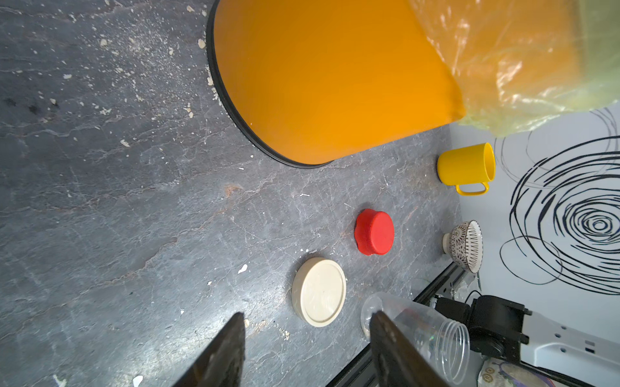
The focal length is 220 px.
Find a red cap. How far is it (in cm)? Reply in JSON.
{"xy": [374, 232], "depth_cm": 33.6}
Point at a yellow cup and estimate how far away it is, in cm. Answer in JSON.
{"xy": [466, 168], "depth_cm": 48.5}
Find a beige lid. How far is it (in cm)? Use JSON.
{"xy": [319, 291], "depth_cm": 27.9}
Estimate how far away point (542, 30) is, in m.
0.09
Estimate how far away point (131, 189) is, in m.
0.19
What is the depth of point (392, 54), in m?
0.12
